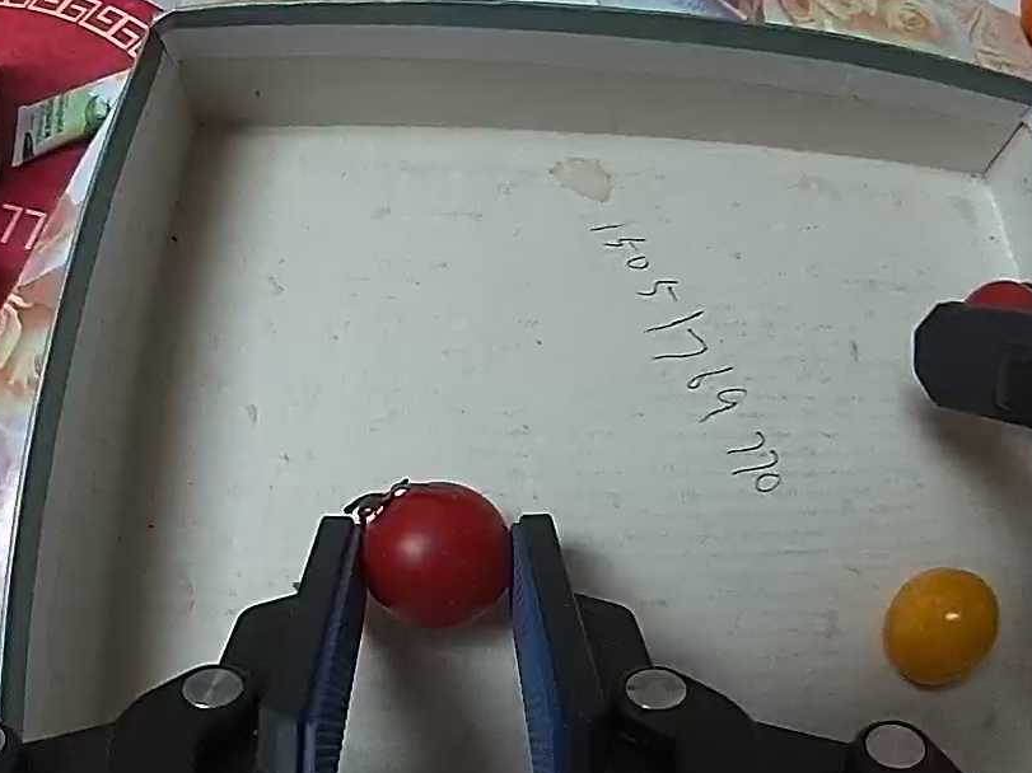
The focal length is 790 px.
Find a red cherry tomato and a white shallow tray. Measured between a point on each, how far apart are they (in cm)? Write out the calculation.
Red cherry tomato: pixel (434, 549), depth ≈ 11.1 cm
White shallow tray: pixel (370, 246), depth ≈ 15.9 cm
Gap across the image ≈ 5.1 cm
Depth gap = 15.9 - 11.1 = 4.8 cm
Total distance = √(gap across the image² + depth gap²) = √(5.1² + 4.8²) = 7.0 cm
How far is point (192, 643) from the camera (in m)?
0.128
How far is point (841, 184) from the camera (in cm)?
16.5
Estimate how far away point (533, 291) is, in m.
0.154
